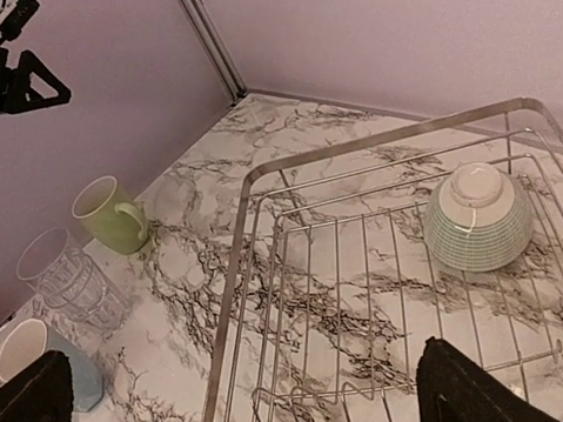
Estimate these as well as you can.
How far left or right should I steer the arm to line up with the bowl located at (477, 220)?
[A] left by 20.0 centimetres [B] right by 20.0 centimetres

[B] right by 20.0 centimetres

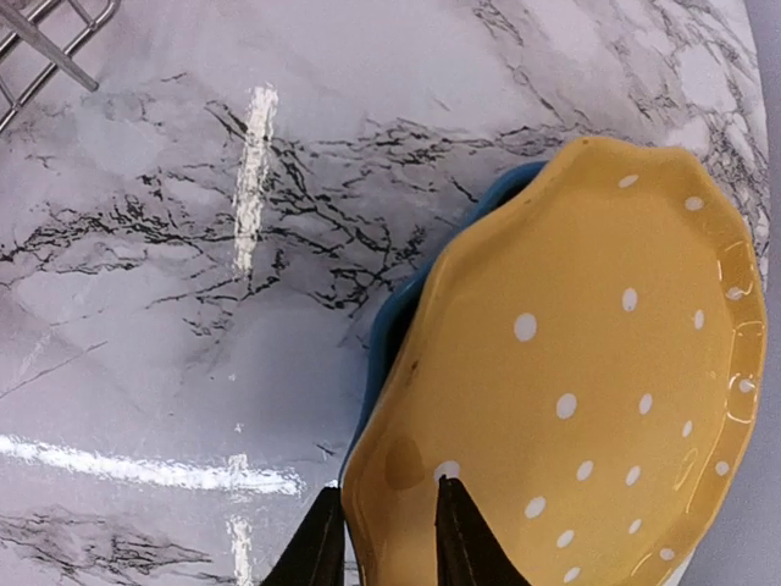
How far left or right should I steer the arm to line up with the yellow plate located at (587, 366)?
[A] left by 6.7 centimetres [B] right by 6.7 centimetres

[B] right by 6.7 centimetres

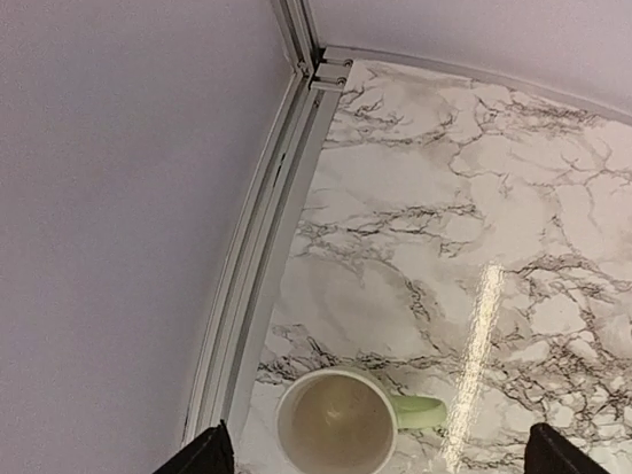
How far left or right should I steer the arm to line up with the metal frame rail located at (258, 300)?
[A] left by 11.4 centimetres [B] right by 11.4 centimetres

[A] left by 11.4 centimetres

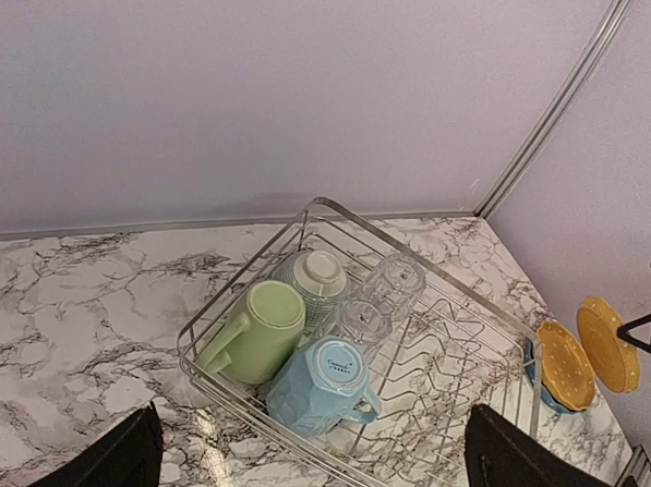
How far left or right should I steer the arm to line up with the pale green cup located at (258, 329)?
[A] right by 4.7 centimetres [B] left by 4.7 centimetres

[B] left by 4.7 centimetres

